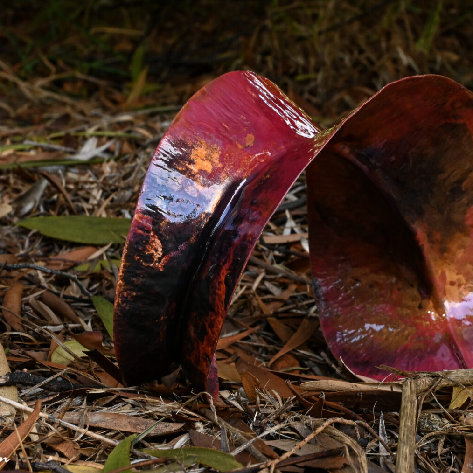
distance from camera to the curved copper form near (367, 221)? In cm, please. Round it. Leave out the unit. 48
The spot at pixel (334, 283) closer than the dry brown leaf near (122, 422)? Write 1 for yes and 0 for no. 0
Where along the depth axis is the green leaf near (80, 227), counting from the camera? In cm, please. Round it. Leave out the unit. 55
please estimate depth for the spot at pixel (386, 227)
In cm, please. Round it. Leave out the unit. 48
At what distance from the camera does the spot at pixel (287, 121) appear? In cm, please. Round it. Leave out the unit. 41
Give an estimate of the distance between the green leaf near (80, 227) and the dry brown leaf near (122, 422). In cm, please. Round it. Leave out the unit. 19
